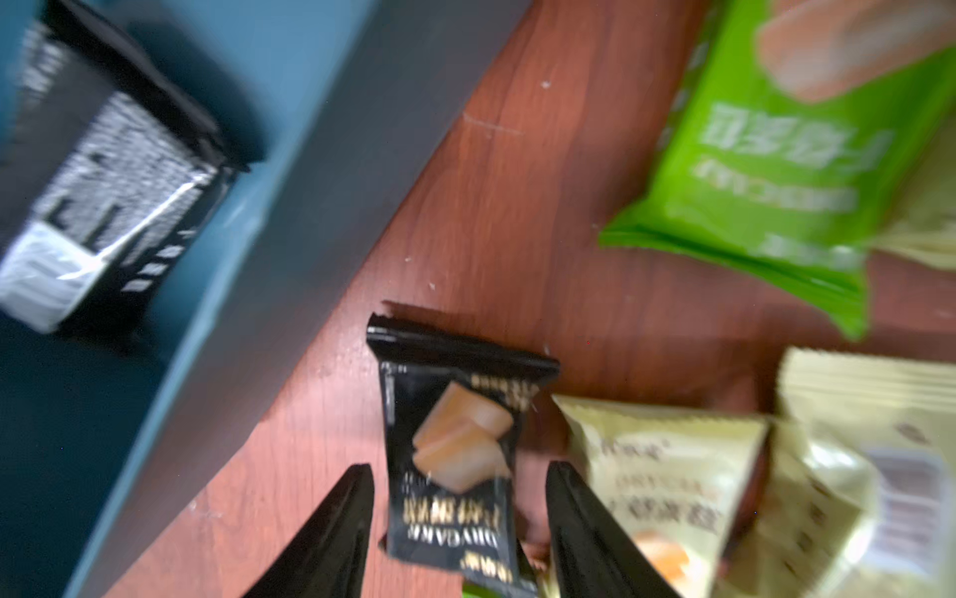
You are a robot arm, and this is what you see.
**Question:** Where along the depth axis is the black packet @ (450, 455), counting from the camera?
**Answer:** roughly 93 mm

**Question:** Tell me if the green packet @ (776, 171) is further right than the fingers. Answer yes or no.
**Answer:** yes

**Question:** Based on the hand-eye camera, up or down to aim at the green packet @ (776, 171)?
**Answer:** up

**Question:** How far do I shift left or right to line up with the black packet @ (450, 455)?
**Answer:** left: 5 mm

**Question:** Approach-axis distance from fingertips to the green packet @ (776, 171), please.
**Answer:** roughly 7 mm

